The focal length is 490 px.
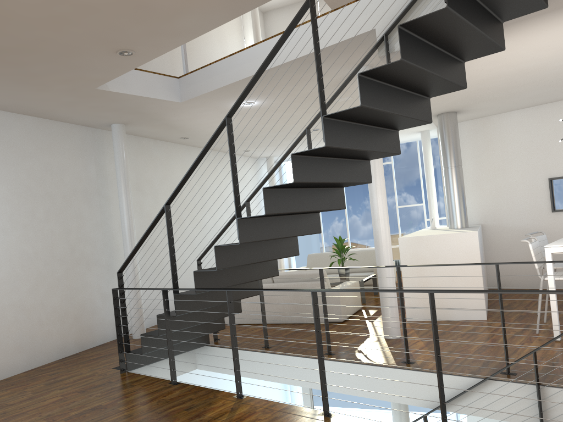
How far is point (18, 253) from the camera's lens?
4506mm

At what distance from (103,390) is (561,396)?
10.1 ft

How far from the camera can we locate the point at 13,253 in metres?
4.46

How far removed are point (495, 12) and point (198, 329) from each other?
10.9 ft

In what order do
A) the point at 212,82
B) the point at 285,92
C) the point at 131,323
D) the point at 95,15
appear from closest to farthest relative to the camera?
the point at 95,15 → the point at 212,82 → the point at 285,92 → the point at 131,323

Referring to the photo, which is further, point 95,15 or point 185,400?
point 185,400

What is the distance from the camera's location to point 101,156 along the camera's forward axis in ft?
18.3

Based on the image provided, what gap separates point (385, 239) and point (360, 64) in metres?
1.53

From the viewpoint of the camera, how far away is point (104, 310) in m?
5.40

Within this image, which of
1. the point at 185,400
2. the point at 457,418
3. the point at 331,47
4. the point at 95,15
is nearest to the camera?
the point at 95,15

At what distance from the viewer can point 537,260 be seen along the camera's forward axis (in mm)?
4003

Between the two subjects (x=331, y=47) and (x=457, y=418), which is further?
(x=457, y=418)

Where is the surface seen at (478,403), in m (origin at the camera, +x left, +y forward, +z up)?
(-1.27, 3.15, -1.16)

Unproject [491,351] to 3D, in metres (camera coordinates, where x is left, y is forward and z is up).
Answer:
(-1.56, 3.61, -0.95)

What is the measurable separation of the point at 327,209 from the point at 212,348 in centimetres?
208

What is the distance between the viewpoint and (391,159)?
931 cm

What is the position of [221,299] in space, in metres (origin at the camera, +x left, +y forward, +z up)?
(0.49, 3.97, -0.61)

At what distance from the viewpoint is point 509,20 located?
3.00 meters

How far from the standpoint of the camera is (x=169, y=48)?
134 inches

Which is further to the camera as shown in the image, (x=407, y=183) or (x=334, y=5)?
(x=407, y=183)

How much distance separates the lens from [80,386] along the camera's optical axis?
12.4ft

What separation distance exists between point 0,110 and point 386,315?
13.0 feet

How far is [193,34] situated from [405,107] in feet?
4.82
